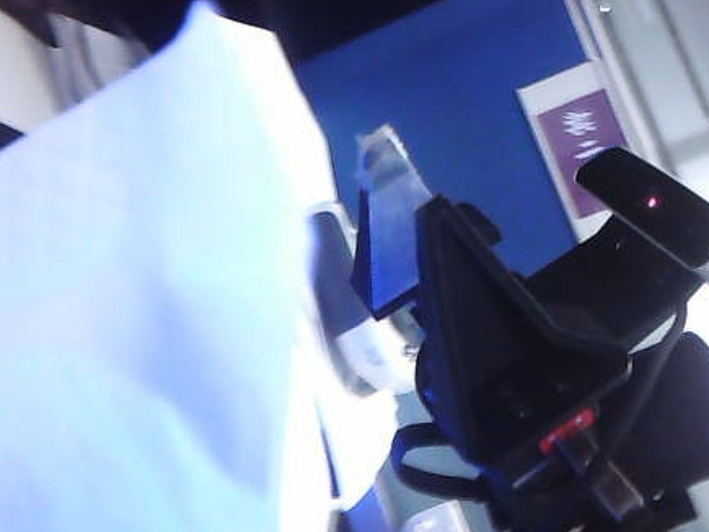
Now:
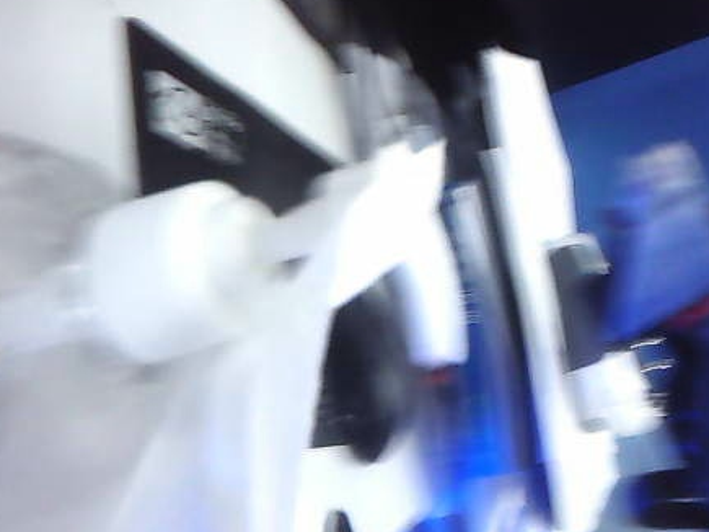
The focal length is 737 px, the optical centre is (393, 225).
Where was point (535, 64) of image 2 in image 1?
[272, 36]
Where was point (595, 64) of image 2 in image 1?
[339, 31]
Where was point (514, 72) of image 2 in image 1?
[247, 40]
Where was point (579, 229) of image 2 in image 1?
[345, 200]
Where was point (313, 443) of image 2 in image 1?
hidden
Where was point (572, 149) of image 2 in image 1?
[330, 119]
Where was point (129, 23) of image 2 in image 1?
out of view
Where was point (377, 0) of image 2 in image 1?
out of view
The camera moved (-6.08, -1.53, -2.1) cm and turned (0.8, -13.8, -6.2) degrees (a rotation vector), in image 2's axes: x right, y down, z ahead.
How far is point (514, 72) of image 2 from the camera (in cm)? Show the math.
Match in image 1: (247, 40)
Lens distortion: small
Without the rotation = (247, 40) rotated by (-0.8, 13.8, 6.2) degrees = (446, 49)
Parallax in x = 446 - 514 = -68 px
Pixels from centre = 446 - 393 = 53 px
Depth = (focal length * move right - pixels from centre * move ahead) / parallax = (737 * (-6.08) - 53 * (-2.1)) / (-68) = (-4480.96 - (-111.3)) / (-68) = -4369.66 / (-68) = 64.3 cm
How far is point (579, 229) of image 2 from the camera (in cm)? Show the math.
Match in image 1: (345, 200)
Lens distortion: small
Without the rotation = (345, 200) rotated by (-0.8, 13.8, 6.2) degrees = (526, 215)
Parallax in x = 526 - 579 = -53 px
Pixels from centre = 526 - 393 = 133 px
Depth = (focal length * move right - pixels from centre * move ahead) / parallax = (737 * (-6.08) - 133 * (-2.1)) / (-53) = (-4480.96 - (-279.3)) / (-53) = -4201.66 / (-53) = 79.3 cm
